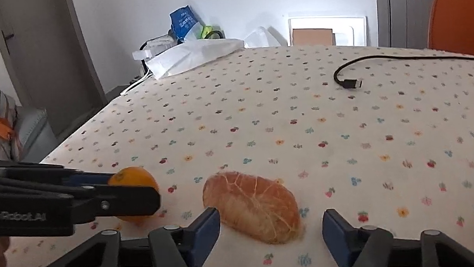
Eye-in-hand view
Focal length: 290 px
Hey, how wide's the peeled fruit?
3.8 centimeters
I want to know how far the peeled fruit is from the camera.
17.3 centimeters
